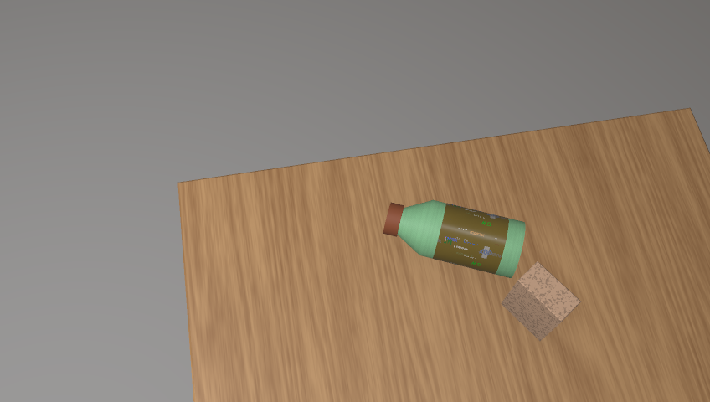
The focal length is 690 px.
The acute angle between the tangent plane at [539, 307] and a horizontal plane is 89°.
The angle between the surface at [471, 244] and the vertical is 55°.
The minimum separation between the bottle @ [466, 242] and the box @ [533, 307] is 0.8 centimeters.
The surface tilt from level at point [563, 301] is 0°.
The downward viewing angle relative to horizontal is 66°.
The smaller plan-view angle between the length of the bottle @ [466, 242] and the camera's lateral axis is 15°.
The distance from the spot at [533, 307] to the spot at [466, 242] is 7.9 centimeters.
